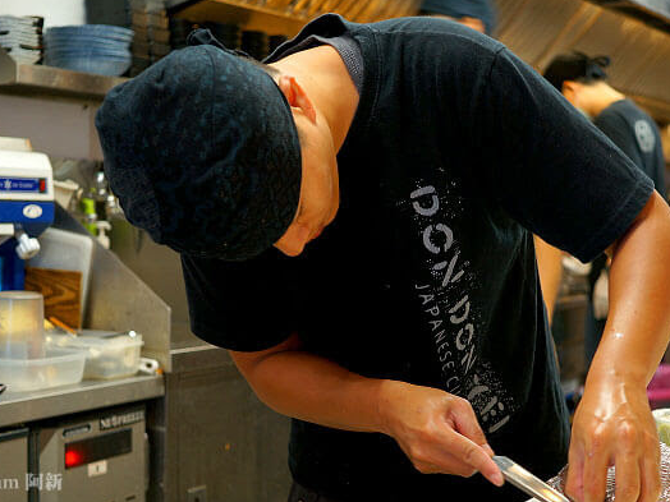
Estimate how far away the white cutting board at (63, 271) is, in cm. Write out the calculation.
Edge pixels: (70, 231), (70, 326)
Physical size: about 30.4 cm
Apparent size = 326 - 231 = 95 px
Focal length: about 980 px
Depth = focal length * physical size / apparent size = 980 * 30.4 / 95 = 313.6 cm
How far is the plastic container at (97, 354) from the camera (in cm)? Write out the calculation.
Edge pixels: (46, 340), (143, 342)
Physical size: about 28.3 cm
Apparent size = sqrt((143 - 46)^2 + (342 - 340)^2) = 97 px
Depth = focal length * physical size / apparent size = 980 * 28.3 / 97 = 285.9 cm
